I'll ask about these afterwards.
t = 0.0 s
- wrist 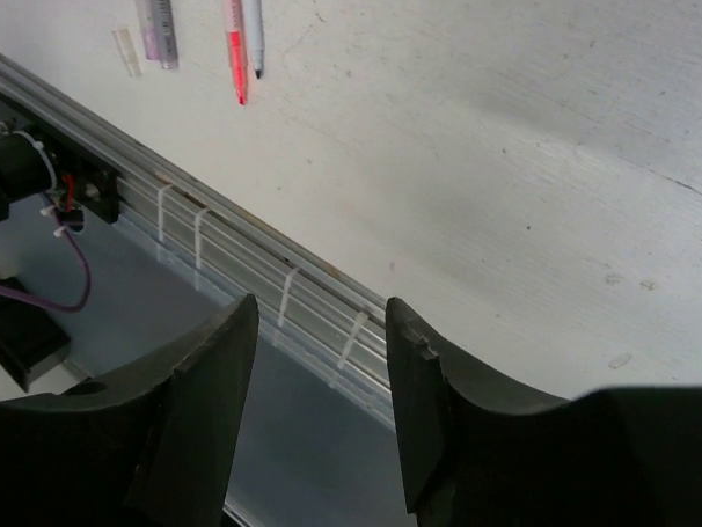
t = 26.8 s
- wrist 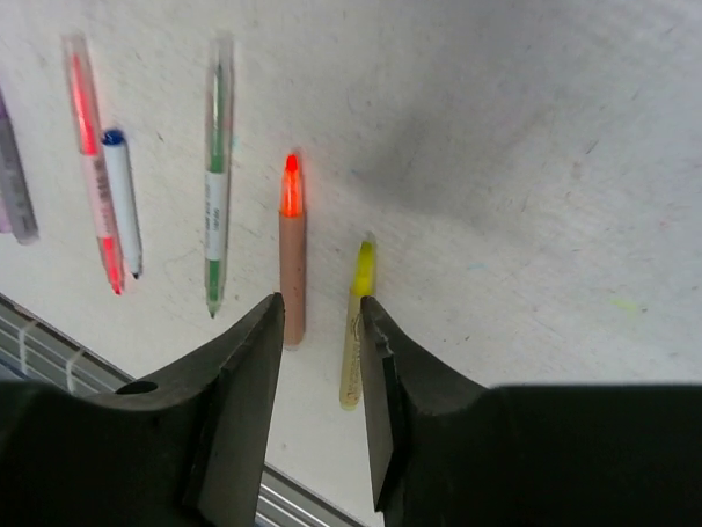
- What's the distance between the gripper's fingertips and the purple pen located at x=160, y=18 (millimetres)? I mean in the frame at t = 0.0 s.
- 257 millimetres
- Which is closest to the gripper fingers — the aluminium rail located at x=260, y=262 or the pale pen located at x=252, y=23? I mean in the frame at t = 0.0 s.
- The pale pen
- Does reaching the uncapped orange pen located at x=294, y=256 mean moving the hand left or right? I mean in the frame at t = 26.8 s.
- Left
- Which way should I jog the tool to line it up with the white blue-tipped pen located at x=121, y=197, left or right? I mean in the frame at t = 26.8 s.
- Left
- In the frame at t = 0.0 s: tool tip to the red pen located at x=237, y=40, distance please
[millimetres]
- 205 millimetres
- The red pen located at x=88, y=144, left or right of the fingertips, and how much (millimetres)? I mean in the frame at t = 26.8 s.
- 116 millimetres to the left
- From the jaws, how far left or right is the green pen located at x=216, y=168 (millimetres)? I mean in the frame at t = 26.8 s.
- 48 millimetres to the left
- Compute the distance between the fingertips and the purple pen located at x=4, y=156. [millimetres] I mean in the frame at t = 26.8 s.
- 210 millimetres
